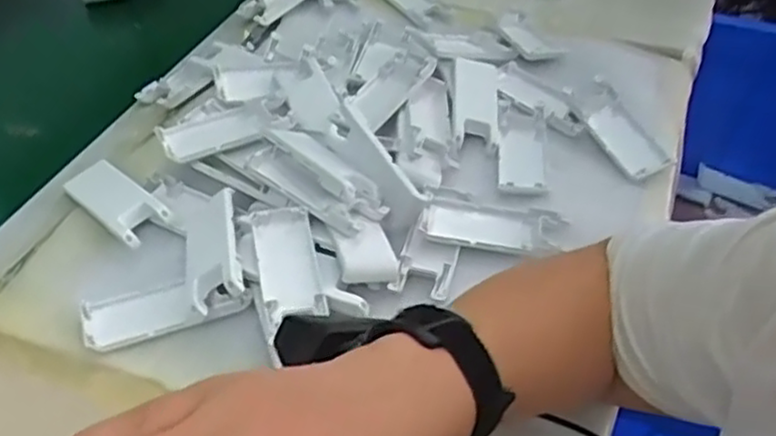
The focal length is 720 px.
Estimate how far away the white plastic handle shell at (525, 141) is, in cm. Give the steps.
Edge pixels: (509, 101), (509, 193)
Real size ≈ 7.5 cm
Size in the image = 193 - 101 = 92 px
Depth = focal length * real size / size in the image = 720 * 7.5 / 92 = 58.7 cm
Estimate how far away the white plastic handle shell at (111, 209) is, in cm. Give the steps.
Edge pixels: (66, 182), (140, 244)
Real size ≈ 7.2 cm
Size in the image = sqrt((140 - 66)^2 + (244 - 182)^2) = 97 px
Depth = focal length * real size / size in the image = 720 * 7.2 / 97 = 53.4 cm
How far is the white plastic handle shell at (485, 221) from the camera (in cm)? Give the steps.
Edge pixels: (420, 220), (559, 246)
Real size ≈ 10.5 cm
Size in the image = sqrt((559 - 420)^2 + (246 - 220)^2) = 141 px
Depth = focal length * real size / size in the image = 720 * 10.5 / 141 = 53.6 cm
